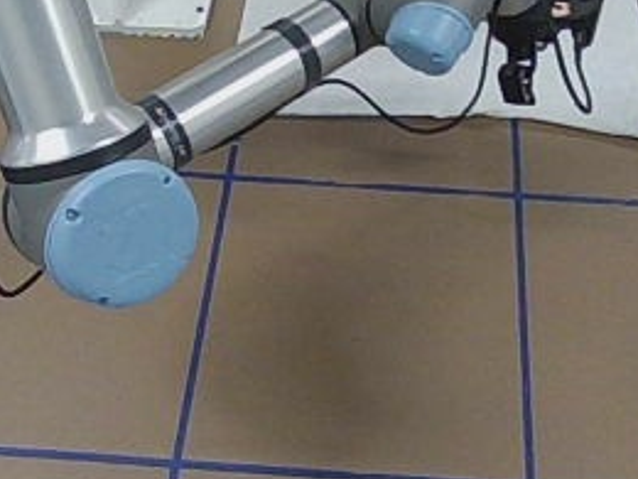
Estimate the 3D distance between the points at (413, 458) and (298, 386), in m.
0.160
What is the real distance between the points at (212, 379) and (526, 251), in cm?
43.5
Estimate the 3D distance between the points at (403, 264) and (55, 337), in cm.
44.5
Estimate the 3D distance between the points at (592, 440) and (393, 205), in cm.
39.7
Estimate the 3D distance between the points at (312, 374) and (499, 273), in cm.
27.5
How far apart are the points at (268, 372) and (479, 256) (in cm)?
31.3
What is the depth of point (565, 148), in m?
1.290
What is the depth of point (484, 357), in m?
1.100
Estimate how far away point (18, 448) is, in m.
1.034
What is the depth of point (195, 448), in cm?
103.3
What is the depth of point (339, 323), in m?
1.125
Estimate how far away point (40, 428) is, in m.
1.051
